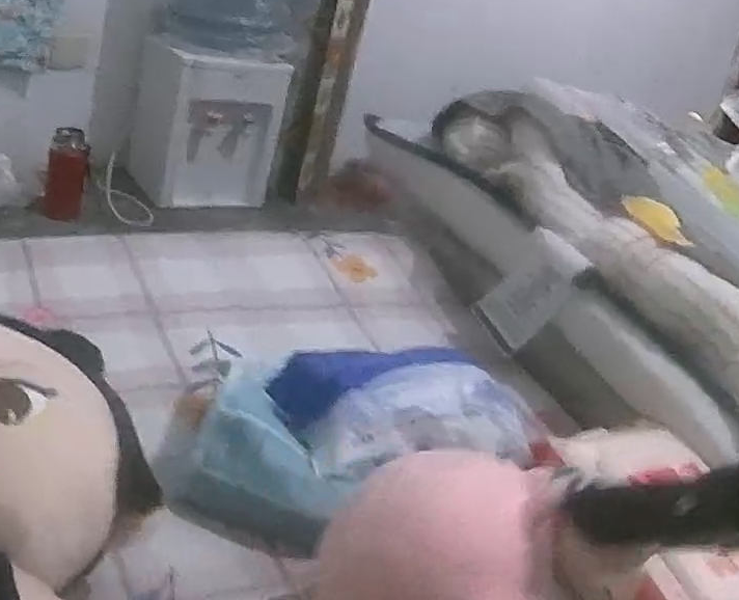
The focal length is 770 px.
i need the depth for point (200,153)
Answer in a sentence. That's 174.3 cm.
Which is closer to the camera if you compare point (441,21) and point (648,236)? Tell me briefly. Point (648,236), I think.
Point (15,478) vs point (78,169): is the first one nearer the camera? (Y/N) Y
Which one is farther, camera-wise: point (640,585) or point (376,516)? Tell me briefly. Point (640,585), I'd say.
